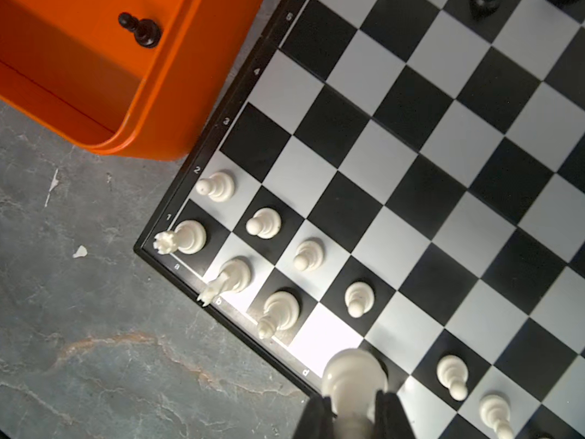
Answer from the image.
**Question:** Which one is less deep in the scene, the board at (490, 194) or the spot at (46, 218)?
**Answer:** The board at (490, 194), I think.

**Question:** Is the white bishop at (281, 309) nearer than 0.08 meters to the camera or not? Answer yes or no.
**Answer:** no

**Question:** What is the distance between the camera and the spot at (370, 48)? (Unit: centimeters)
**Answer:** 19.1 centimeters or so.

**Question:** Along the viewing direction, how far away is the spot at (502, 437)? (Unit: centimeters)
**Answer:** 16.6 centimeters from the camera.

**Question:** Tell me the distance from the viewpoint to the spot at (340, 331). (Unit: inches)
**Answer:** Maybe 8.2 inches.

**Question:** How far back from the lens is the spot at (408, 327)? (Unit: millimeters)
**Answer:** It's 197 millimeters away.

